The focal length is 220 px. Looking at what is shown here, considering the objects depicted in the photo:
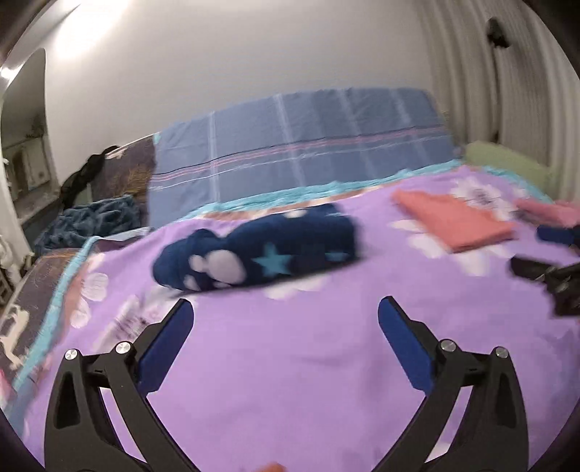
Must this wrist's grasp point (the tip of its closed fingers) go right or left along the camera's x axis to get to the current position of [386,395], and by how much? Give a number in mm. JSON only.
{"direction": "right", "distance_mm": 93}

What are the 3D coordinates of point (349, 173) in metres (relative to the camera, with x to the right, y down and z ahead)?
(0.247, -0.249, 0.837)

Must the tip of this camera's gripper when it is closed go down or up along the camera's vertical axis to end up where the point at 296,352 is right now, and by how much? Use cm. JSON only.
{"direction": "down", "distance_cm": 9.2}

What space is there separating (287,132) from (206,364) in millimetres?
851

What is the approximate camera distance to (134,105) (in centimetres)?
85.7

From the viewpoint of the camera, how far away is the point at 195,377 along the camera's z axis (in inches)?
7.99

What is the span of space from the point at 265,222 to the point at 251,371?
0.227 m

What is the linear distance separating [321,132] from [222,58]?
26.57 inches

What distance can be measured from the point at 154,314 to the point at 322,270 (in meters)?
0.306

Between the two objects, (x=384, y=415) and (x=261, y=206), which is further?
(x=261, y=206)

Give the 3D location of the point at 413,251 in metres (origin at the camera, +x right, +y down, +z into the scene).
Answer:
(0.199, 0.024, 0.313)

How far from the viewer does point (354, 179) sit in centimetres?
83.4

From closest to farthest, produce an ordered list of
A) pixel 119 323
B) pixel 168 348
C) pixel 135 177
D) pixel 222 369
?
1. pixel 168 348
2. pixel 222 369
3. pixel 119 323
4. pixel 135 177

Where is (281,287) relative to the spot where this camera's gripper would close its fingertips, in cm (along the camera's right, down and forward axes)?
(-0.9, 4.1, 19.3)

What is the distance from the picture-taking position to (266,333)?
0.821ft

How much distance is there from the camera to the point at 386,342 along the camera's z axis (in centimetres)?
20.3

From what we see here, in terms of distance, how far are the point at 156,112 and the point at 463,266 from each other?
4.396 feet

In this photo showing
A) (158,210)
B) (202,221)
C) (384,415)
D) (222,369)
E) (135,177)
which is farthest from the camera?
(135,177)

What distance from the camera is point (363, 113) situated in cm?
89.0

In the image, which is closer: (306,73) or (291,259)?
(291,259)

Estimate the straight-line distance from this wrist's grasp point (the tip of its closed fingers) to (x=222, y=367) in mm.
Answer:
159

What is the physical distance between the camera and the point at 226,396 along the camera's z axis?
0.181 m

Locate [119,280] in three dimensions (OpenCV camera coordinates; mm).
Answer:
(-400, 106, 416)

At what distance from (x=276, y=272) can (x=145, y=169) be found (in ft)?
2.935

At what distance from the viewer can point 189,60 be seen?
81.7 centimetres

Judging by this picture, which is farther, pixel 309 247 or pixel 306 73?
pixel 306 73

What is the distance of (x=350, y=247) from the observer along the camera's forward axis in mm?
339
